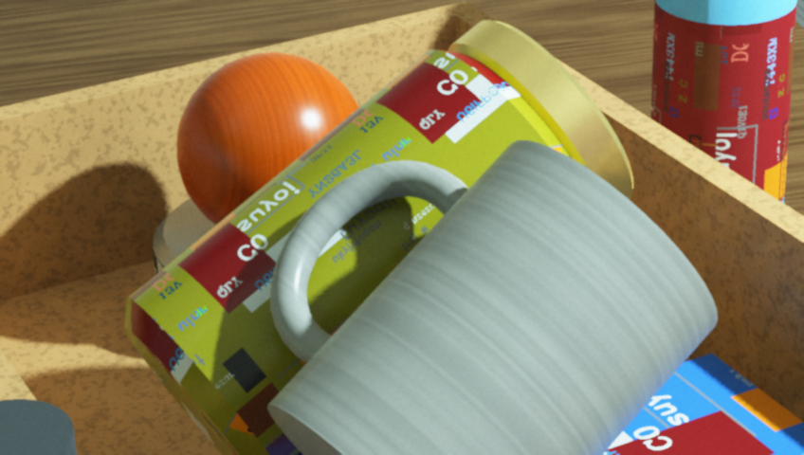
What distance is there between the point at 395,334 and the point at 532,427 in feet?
0.132

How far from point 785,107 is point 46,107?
0.273 meters

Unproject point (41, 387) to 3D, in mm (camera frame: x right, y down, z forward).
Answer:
(-125, 55, 725)

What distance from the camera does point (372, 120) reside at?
1.956 ft

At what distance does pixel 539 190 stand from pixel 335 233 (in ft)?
0.247

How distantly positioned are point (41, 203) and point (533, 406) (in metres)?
0.317

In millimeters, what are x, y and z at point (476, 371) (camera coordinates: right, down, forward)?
(18, 34, 502)

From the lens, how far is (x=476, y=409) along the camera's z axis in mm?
500

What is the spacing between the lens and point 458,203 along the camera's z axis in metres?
0.538

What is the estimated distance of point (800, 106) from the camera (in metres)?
0.918

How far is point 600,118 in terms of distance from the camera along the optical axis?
0.594 metres

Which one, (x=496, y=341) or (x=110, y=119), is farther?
(x=110, y=119)

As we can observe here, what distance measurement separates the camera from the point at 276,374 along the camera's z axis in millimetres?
567

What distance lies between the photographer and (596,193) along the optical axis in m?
0.515

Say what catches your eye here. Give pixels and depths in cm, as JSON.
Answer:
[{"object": "mug", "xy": [489, 317], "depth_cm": 50.6}]

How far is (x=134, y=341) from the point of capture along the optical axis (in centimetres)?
60.4

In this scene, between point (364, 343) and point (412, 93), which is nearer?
point (364, 343)

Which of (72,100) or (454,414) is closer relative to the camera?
(454,414)
